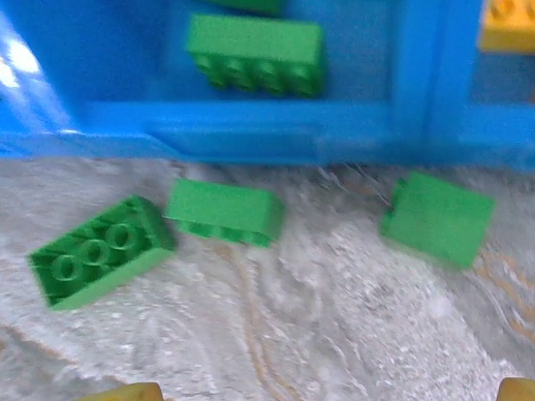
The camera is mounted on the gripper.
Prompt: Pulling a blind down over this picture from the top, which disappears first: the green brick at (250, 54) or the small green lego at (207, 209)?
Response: The green brick

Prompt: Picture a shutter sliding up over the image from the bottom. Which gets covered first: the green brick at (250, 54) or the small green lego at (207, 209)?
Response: The small green lego

